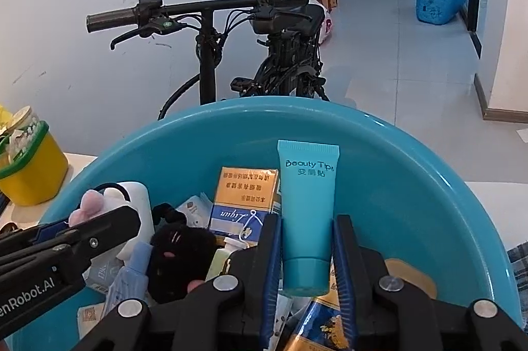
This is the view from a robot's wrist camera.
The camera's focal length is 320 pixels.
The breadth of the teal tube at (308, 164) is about 1.9 cm.
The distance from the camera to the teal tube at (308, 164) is 13.2 cm.
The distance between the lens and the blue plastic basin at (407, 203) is 19.2 cm.
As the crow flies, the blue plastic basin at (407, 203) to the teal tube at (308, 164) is 9.4 cm.
